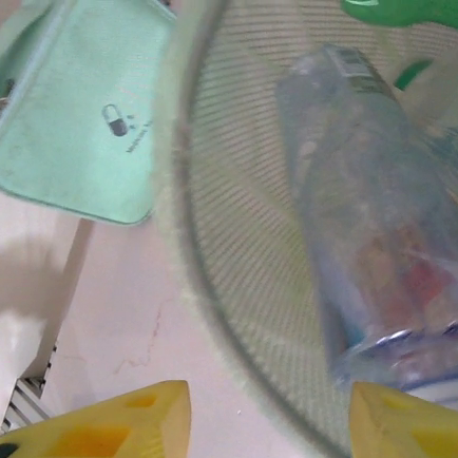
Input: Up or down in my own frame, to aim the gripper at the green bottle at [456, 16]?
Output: up
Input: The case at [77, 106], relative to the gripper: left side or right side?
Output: left
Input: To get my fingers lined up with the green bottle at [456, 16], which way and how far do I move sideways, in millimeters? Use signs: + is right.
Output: 74
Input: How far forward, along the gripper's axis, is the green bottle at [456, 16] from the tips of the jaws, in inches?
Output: 4.7
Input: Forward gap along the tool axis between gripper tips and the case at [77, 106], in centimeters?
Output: 37.7
